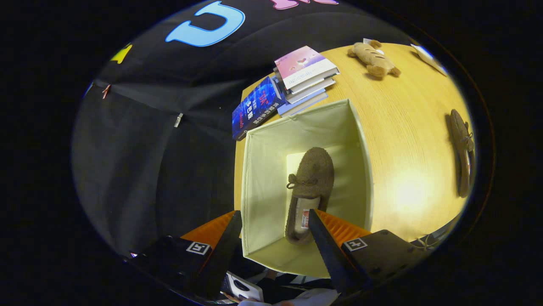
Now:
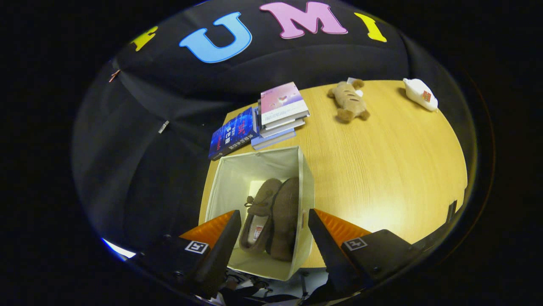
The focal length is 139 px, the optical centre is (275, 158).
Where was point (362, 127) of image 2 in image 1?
[397, 83]
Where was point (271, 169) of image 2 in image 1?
[312, 135]
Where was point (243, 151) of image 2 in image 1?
[271, 123]
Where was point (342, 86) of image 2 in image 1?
[360, 46]
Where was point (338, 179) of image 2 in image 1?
[389, 141]
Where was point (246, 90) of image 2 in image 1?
[256, 63]
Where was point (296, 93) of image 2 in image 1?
[315, 54]
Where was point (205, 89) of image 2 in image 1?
[211, 72]
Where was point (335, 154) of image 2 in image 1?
[379, 113]
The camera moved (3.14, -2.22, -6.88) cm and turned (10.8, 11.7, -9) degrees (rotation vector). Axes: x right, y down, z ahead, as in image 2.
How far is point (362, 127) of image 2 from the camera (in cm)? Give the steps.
Same point in image 1: (397, 83)
Lens distortion: too large to triangulate
Depth by eye ≈ 39.4 cm
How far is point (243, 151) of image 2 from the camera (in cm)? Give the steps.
Same point in image 1: (271, 123)
Lens distortion: too large to triangulate
Depth by eye ≈ 54.8 cm
